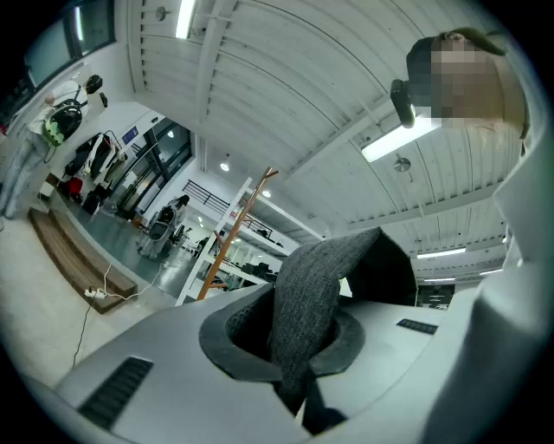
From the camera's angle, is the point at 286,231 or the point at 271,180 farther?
the point at 271,180

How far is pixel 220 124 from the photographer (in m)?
1.81

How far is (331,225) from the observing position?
280.1 centimetres

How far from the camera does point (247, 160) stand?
2108mm

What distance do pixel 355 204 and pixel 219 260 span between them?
2.56 m

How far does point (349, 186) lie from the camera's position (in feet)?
6.65

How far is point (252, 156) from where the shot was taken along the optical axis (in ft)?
6.66

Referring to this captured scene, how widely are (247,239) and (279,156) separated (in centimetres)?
145.5

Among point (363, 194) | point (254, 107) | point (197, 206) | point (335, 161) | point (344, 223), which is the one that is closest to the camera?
point (254, 107)

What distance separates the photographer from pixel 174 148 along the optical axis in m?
3.92

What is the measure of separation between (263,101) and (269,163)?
1.00 metres

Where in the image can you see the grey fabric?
(305, 294)

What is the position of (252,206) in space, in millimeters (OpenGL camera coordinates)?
(-330, 196, -1769)

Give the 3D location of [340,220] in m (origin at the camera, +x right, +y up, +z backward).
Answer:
(1.507, 0.008, -2.883)

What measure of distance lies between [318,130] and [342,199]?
55.91 inches

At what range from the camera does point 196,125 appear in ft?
5.43

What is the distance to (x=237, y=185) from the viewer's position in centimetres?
664.9

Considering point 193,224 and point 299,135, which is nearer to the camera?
point 299,135
